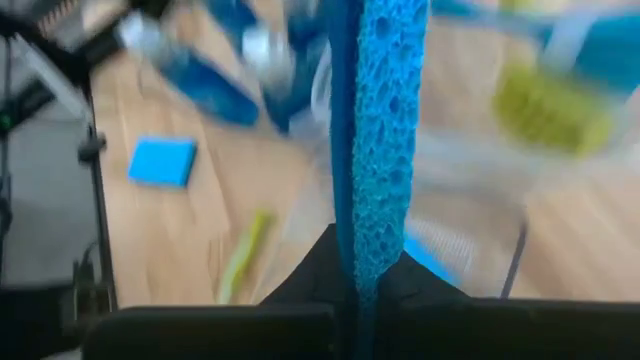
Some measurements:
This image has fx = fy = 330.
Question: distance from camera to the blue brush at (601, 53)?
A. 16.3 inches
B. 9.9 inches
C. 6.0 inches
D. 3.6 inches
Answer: C

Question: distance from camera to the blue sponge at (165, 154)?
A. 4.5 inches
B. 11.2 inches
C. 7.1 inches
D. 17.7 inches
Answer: D

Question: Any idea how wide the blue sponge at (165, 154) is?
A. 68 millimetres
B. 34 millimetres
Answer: A

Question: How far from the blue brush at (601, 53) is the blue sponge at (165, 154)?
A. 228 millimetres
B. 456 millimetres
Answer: B

